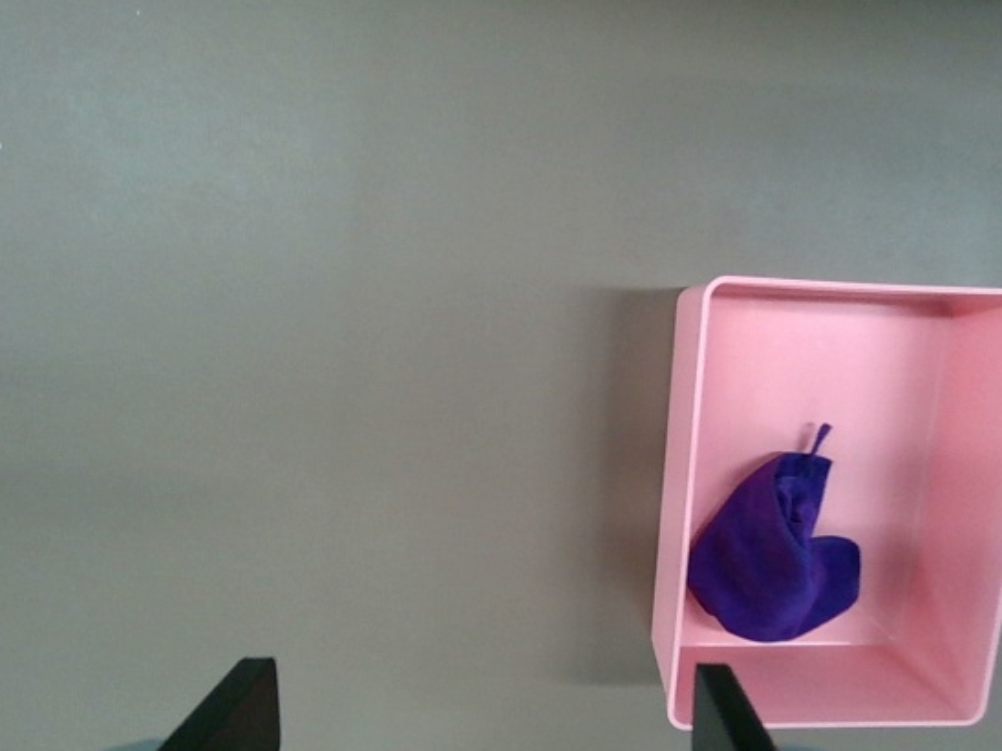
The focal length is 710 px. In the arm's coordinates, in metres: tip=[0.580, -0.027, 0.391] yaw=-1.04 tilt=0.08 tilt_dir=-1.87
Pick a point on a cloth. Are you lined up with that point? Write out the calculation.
Cloth: pixel (770, 565)
Spot straight below the gripper: (492, 408)
Error right in the image ~ 0.205 m
Error up in the image ~ -0.113 m
Image right, in the arm's axes = (cos(yaw), sin(yaw)) = (cos(-1.04), sin(-1.04)) = (0.506, -0.862)
Image up, in the arm's axes = (-sin(yaw), cos(yaw)) = (0.862, 0.506)
Move = error right * image right + error up * image up = 0.205 * (0.506, -0.862) + (-0.113) * (0.862, 0.506) = (0.006, -0.234) m
Goal = tip + move = (0.580, -0.027) + (0.006, -0.234) = (0.586, -0.261) m
Length of the move = sqrt(0.006**2 + (-0.234)**2) = 0.234 m
Lined up (within 0.02 m)? 0.234 >= 0.02, so no
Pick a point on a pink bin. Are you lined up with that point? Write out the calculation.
Pink bin: pixel (673, 492)
Spot straight below the gripper: (492, 408)
Error right in the image ~ 0.135 m
Error up in the image ~ -0.059 m
Image right, in the arm's axes = (cos(yaw), sin(yaw)) = (cos(-1.04), sin(-1.04)) = (0.506, -0.862)
Image up, in the arm's axes = (-sin(yaw), cos(yaw)) = (0.862, 0.506)
Move = error right * image right + error up * image up = 0.135 * (0.506, -0.862) + (-0.059) * (0.862, 0.506) = (0.017, -0.146) m
Goal = tip + move = (0.580, -0.027) + (0.017, -0.146) = (0.597, -0.173) m
Length of the move = sqrt(0.017**2 + (-0.146)**2) = 0.147 m
Lined up (within 0.02 m)? 0.147 >= 0.02, so no
